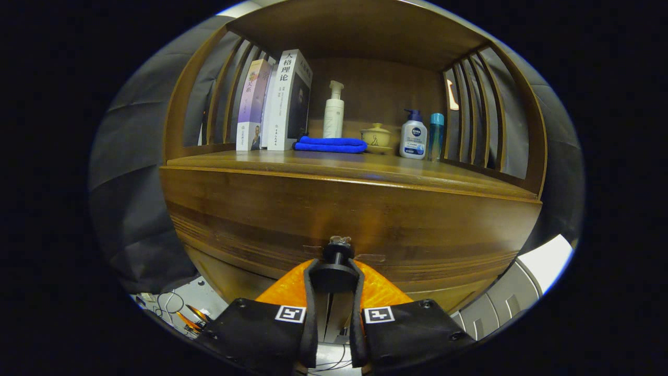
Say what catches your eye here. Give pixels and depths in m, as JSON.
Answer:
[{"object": "tabletop", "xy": [417, 175], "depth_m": 0.123}]

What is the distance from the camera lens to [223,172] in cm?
13.7

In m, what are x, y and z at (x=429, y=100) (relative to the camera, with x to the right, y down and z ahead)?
(0.272, -0.324, 0.378)

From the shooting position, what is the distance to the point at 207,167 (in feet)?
0.459

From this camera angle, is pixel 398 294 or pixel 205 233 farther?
pixel 205 233

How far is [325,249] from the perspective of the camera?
0.454 ft

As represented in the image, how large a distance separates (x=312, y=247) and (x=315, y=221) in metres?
0.032

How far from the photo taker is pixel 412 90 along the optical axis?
1.237 ft

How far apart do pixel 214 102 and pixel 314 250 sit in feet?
1.132

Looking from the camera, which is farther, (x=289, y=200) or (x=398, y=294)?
(x=289, y=200)

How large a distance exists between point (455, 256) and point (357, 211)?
120 millimetres

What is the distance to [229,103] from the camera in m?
0.256

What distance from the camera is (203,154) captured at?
8.93 inches

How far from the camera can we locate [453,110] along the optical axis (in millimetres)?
342

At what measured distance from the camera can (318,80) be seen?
39.8 cm

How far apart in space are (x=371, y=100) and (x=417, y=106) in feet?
0.449

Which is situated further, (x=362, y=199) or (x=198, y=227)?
(x=198, y=227)

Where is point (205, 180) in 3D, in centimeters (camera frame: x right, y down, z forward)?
(-14.3, -1.7, 14.4)
